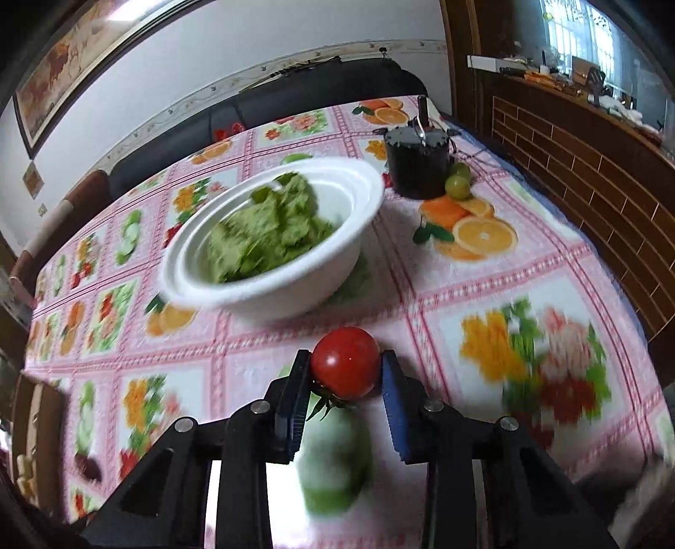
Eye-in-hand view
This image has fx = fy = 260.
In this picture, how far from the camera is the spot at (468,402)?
4.2 inches
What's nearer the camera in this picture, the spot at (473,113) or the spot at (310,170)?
the spot at (310,170)
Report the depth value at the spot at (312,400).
4.9 inches
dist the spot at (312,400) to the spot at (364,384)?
1.4 inches
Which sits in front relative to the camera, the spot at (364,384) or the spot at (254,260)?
the spot at (364,384)
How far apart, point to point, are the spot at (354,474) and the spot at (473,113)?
54.4 inches
